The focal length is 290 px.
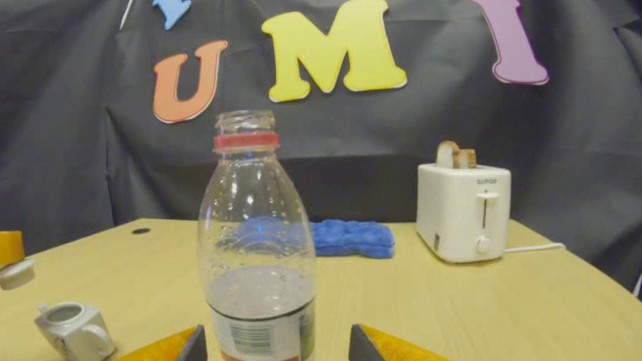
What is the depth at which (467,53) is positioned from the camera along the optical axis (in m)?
0.537

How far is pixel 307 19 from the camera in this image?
0.673 meters

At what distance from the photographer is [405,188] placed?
641mm

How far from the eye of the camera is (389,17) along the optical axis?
0.601 meters

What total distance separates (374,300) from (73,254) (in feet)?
2.145

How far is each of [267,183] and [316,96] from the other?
597 millimetres

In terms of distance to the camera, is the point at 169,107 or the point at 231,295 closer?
the point at 231,295

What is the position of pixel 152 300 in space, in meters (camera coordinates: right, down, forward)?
(-0.222, 0.181, 0.301)

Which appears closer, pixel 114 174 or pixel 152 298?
pixel 152 298

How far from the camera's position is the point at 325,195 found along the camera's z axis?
0.692 m

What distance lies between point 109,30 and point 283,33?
1059 mm

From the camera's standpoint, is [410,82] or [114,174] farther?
[114,174]

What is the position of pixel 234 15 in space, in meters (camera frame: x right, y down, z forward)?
(-0.258, -0.638, 0.772)

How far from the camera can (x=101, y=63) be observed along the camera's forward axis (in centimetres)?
92.8

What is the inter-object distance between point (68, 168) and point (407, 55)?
1224mm

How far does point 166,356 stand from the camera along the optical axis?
8.8 centimetres

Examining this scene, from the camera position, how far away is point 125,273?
0.384 meters
